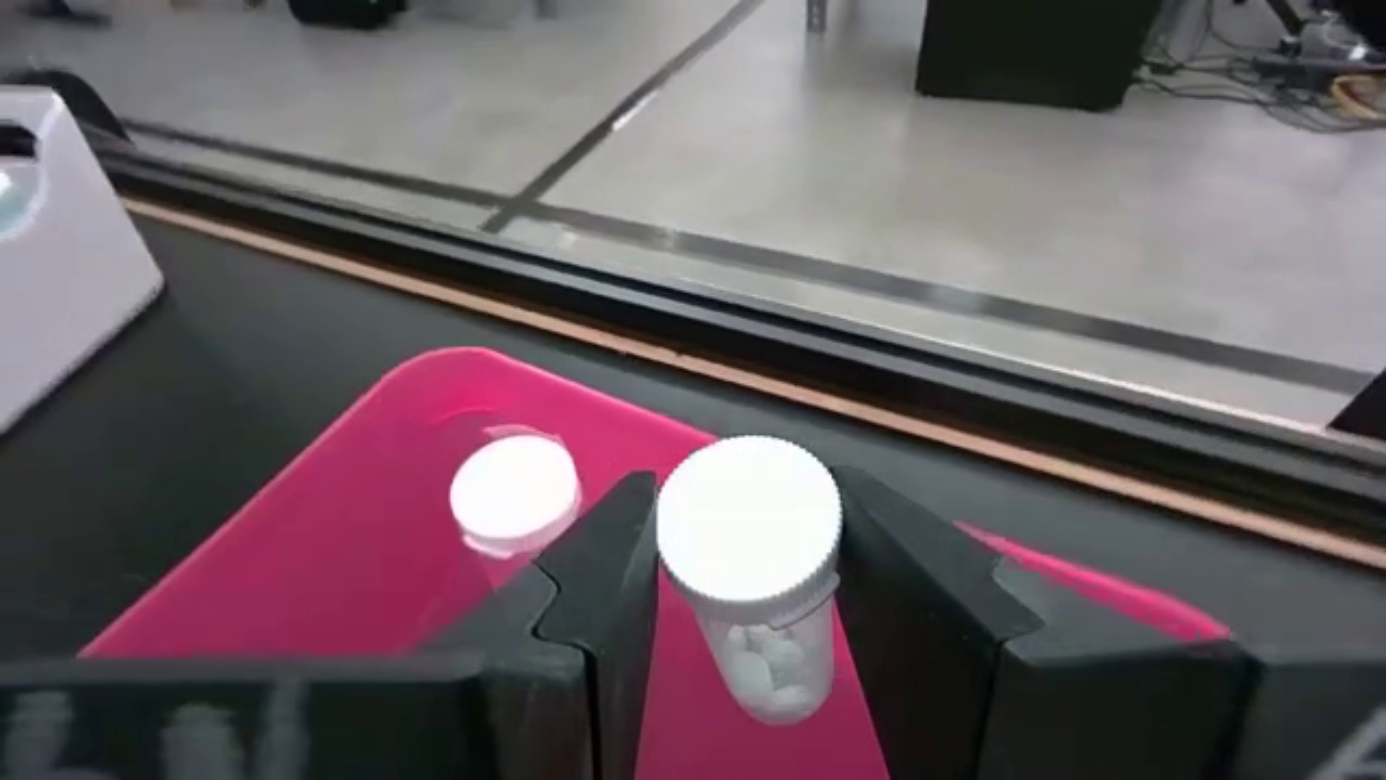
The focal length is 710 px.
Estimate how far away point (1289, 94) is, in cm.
203.7
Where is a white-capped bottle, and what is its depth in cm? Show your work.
Position in the image: (752, 531)
Opposite edges: (672, 580), (839, 580)
Apparent size = 839 - 672 = 167 px
Physical size ~ 2.3 cm
Depth = focal length * physical size / apparent size = 710 * 2.3 / 167 = 9.8 cm
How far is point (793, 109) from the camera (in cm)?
225.0
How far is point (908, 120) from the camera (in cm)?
213.5
